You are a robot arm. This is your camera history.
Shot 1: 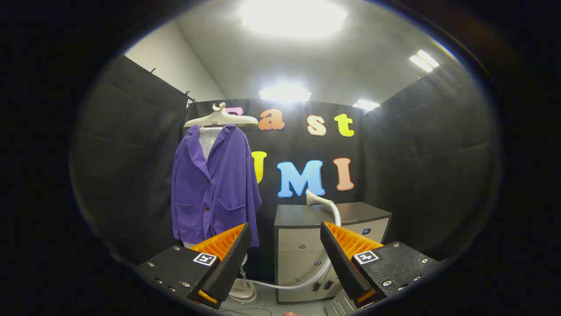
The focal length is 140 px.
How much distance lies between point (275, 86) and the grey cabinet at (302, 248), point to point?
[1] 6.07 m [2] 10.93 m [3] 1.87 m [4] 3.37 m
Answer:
[4] 3.37 m
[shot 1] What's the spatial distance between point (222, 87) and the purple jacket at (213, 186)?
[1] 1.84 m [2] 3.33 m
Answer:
[2] 3.33 m
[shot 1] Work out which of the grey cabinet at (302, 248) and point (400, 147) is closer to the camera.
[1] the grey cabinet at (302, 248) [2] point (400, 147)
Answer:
[1] the grey cabinet at (302, 248)
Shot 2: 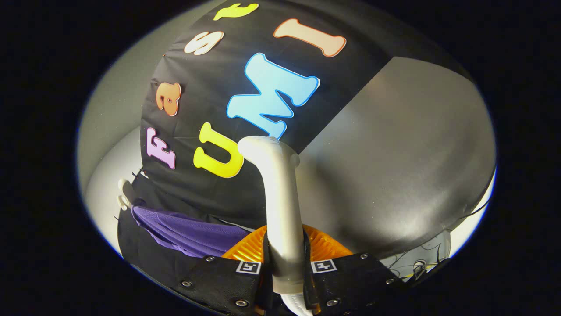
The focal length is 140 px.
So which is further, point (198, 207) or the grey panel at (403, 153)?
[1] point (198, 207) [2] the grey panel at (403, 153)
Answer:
[1] point (198, 207)
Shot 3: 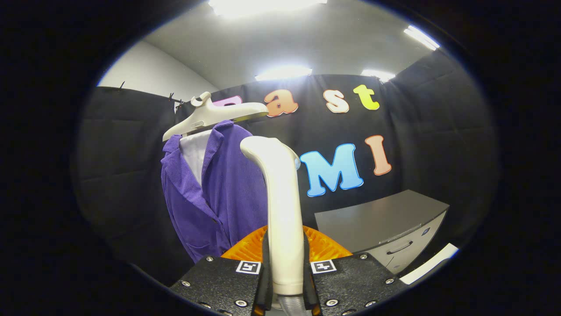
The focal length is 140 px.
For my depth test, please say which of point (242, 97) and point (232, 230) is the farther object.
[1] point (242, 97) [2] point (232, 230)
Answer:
[1] point (242, 97)
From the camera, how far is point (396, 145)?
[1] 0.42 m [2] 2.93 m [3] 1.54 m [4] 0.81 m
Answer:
[4] 0.81 m
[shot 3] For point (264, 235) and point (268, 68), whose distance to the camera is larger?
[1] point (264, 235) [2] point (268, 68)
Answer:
[2] point (268, 68)
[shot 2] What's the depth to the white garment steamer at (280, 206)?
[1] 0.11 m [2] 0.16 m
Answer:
[1] 0.11 m
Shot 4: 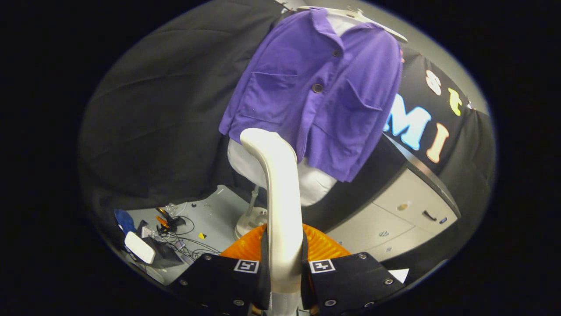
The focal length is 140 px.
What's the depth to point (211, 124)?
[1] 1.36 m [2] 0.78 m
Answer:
[2] 0.78 m
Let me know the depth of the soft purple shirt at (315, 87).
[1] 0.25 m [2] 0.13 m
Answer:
[1] 0.25 m
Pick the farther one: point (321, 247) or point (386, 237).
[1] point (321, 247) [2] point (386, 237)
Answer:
[2] point (386, 237)
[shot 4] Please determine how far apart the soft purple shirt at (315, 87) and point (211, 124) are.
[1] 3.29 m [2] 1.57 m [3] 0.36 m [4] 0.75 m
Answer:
[4] 0.75 m
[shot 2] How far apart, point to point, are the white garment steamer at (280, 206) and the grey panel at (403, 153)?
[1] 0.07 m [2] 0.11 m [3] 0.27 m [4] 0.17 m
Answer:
[4] 0.17 m
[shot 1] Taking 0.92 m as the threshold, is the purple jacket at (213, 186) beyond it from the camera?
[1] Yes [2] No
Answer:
[2] No
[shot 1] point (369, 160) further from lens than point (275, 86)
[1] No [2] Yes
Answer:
[1] No
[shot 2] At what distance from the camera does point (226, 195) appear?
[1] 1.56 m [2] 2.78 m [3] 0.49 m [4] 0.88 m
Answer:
[4] 0.88 m
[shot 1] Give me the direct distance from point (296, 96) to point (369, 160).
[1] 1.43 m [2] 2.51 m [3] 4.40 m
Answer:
[2] 2.51 m
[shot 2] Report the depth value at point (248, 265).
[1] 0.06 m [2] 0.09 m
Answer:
[1] 0.06 m
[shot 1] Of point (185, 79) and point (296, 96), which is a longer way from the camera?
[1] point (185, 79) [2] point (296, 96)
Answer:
[2] point (296, 96)
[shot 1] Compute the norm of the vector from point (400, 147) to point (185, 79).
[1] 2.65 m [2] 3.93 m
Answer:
[1] 2.65 m
